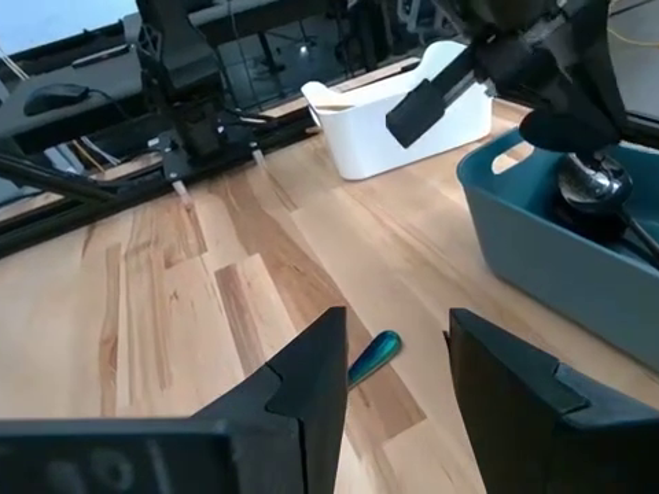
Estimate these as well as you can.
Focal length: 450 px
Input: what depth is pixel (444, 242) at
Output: 361 mm
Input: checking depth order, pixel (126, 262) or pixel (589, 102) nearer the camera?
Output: pixel (589, 102)
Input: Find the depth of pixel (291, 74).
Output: 3557 mm
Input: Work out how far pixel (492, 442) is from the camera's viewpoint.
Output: 78 mm
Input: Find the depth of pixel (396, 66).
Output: 780 mm
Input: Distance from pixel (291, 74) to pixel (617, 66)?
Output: 2291 mm
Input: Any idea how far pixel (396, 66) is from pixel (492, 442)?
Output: 791 mm
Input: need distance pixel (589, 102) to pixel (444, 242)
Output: 153 mm
